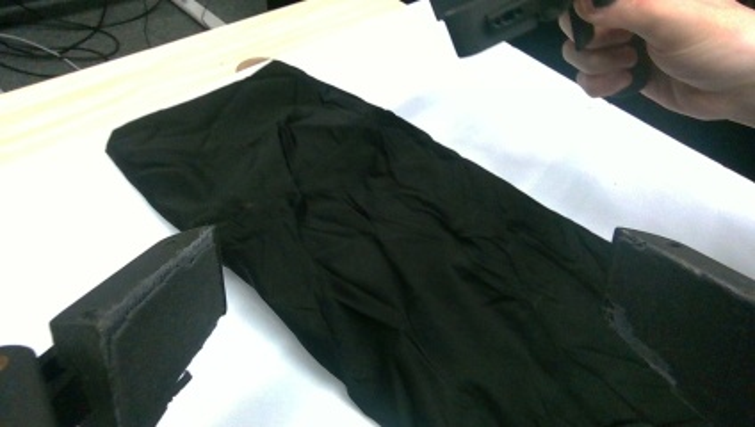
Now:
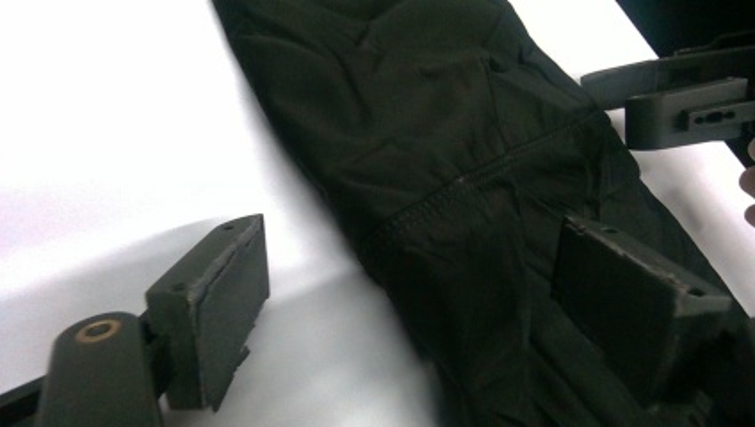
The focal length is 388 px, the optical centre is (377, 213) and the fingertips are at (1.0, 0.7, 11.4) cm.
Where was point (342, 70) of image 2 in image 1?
[192, 169]
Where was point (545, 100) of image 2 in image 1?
[332, 125]
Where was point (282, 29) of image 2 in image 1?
[151, 163]
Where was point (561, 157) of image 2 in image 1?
[357, 153]
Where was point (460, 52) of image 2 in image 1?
[272, 119]
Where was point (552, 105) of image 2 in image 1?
[338, 126]
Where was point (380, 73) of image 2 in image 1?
[218, 158]
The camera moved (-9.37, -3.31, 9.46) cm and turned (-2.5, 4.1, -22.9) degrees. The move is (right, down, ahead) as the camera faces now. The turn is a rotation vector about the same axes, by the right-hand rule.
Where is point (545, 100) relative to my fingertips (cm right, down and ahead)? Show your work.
Match in image 1: (332, 125)
Lens distortion: small
Corrected for the turn = (332, 125) rotated by (2.5, -4.1, 22.9) degrees = (346, 90)
Disparity in x = 346 - 545 = -199 px
Pixels from centre = 346 - 377 = -31 px
Depth = (focal length * move right - pixels from centre * move ahead) / disparity = (388 * (-9.37) - (-31) * 9.46) / (-199) = (-3635.56 - (-293.26)) / (-199) = -3342.3 / (-199) = 16.8 cm
Right of the camera = (x - centre x) * depth / focal length = (545 - 377) * 16.8 / 388 = 7.3 cm
Down from the camera = (y - centre y) * depth / focal length = (100 - 213) * 16.8 / 388 = -4.9 cm
Offset = (right, down, depth) - fingertips = (7.3, -4.9, 16.8) - (1.0, 0.7, 11.4) = (6.3, -5.6, 5.4) cm
Would closing now pinch that exact spot? no
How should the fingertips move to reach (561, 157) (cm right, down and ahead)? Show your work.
Match in image 1: (357, 153)
Lens distortion: small
Corrected for the turn = (357, 153) rotated by (2.5, -4.1, 22.9) degrees = (358, 127)
Disparity in x = 358 - 561 = -203 px
Pixels from centre = 358 - 377 = -19 px
Depth = (focal length * move right - pixels from centre * move ahead) / disparity = (388 * (-9.37) - (-19) * 9.46) / (-203) = (-3635.56 - (-179.74)) / (-203) = -3455.82 / (-203) = 17.0 cm
Right of the camera = (x - centre x) * depth / focal length = (561 - 377) * 17.0 / 388 = 8.1 cm
Down from the camera = (y - centre y) * depth / focal length = (157 - 213) * 17.0 / 388 = -2.5 cm
Offset = (right, down, depth) - fingertips = (8.1, -2.5, 17.0) - (1.0, 0.7, 11.4) = (7.1, -3.2, 5.6) cm
Would closing now pinch that exact spot? no
